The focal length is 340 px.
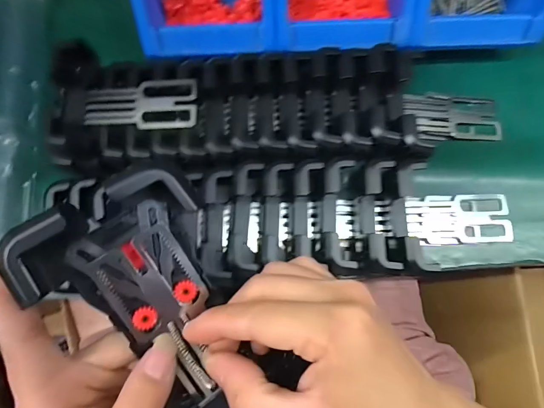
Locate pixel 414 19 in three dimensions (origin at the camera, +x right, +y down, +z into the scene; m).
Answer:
(0.125, -0.162, 0.295)

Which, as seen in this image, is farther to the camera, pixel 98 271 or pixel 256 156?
pixel 256 156

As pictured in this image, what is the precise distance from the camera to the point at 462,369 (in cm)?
41.3

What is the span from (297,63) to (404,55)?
0.09 meters

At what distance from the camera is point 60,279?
16.1 cm

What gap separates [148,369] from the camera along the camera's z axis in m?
0.17

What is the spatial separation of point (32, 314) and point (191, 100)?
20.0 centimetres

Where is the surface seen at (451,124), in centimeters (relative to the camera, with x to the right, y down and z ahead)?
(17.0, -7.6, 31.8)

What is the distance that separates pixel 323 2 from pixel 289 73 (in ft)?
0.33

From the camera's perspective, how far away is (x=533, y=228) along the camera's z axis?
306 millimetres

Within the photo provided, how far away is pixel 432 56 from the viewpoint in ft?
1.19

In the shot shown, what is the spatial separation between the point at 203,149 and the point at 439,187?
0.725 ft

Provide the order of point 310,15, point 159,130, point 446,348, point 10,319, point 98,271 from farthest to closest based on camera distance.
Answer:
1. point 446,348
2. point 310,15
3. point 159,130
4. point 98,271
5. point 10,319

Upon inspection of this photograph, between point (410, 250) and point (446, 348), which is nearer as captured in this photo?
point (410, 250)

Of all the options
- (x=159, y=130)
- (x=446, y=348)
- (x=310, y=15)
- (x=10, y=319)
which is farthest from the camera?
(x=446, y=348)

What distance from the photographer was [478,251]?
0.30 meters

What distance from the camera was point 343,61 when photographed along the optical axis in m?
0.29

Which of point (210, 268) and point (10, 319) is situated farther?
point (210, 268)

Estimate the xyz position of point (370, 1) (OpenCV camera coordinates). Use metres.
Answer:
(0.096, -0.198, 0.328)

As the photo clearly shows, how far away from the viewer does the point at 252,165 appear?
0.28m

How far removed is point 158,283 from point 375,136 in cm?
20.3

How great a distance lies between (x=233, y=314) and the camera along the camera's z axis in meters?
0.15

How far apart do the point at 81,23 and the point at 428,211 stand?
1.386ft
